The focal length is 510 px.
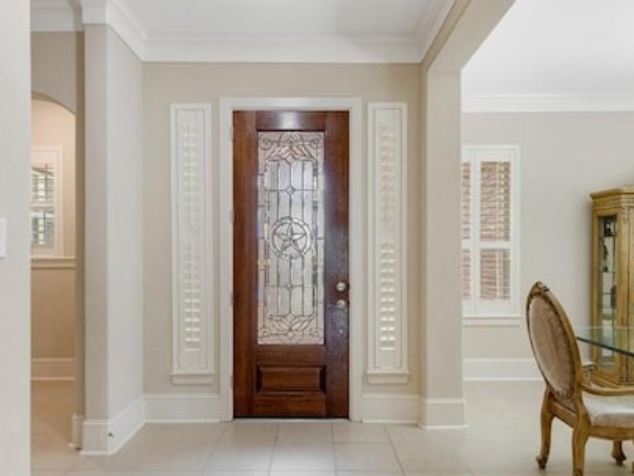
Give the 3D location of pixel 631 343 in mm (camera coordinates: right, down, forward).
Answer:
(1744, 590, 2882)

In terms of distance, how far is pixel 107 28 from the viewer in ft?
10.3

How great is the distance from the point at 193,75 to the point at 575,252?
3895mm

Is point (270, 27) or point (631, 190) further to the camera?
point (631, 190)

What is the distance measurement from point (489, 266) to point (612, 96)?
2012mm

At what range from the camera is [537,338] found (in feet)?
9.22

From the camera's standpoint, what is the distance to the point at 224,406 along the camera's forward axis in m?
3.65

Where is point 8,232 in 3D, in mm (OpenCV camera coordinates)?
(-977, -16, 1602)

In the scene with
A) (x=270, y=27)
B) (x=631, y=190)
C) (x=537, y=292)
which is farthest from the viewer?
(x=631, y=190)

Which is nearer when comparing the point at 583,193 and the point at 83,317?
the point at 83,317

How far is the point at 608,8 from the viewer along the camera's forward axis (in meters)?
3.41

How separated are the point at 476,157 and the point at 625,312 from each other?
194 cm

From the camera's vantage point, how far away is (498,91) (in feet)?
16.4

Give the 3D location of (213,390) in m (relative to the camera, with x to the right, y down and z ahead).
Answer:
(-0.75, 1.11, 3.66)

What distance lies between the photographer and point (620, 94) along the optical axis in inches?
199

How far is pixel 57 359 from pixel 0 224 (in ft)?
12.4

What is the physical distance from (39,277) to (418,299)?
3.57 meters

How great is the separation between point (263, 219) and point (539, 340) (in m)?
1.98

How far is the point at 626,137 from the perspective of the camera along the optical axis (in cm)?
513

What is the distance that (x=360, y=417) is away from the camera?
3.67 meters

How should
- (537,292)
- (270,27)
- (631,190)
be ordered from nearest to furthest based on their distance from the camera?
1. (537,292)
2. (270,27)
3. (631,190)

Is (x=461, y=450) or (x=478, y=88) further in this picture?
(x=478, y=88)

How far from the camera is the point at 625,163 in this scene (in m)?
5.12
